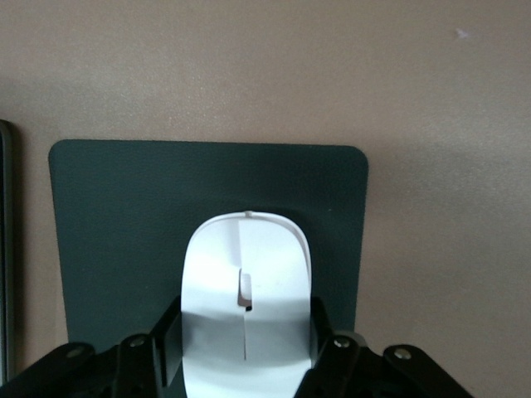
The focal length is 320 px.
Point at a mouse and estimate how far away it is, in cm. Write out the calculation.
Pixel: (246, 303)
Opposite edges: (181, 304), (309, 304)
Apparent size = 309 - 181 = 128 px
True size: about 5.4 cm
Distance = focal length * true size / apparent size = 320 * 5.4 / 128 = 13.5 cm
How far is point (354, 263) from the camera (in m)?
0.166
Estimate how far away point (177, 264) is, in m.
0.168
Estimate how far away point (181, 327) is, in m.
0.142
